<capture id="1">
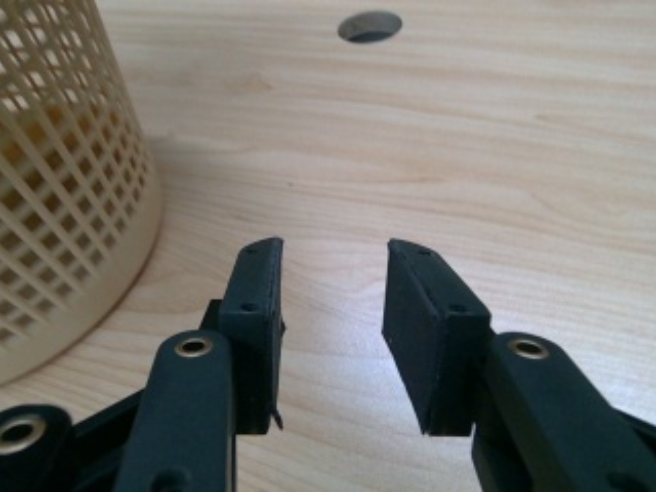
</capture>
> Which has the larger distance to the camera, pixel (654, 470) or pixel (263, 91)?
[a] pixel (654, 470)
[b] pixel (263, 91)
[b]
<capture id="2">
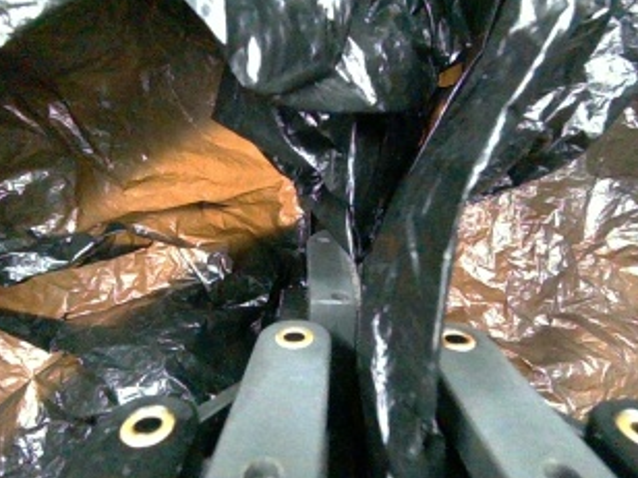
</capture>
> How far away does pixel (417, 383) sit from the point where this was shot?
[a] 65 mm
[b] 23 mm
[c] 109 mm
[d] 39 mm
[a]
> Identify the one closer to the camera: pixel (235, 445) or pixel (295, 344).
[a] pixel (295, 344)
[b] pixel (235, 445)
[b]
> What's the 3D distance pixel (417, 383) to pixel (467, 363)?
12 mm.
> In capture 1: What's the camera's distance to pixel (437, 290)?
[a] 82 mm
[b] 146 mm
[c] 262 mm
[a]
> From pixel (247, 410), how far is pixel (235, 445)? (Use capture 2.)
6 mm.
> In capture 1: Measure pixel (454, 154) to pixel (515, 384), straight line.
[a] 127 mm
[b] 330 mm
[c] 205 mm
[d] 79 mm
[c]
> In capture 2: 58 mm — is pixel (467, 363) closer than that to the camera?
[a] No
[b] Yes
[a]
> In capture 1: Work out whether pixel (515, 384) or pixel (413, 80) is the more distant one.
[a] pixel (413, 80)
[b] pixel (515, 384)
[a]
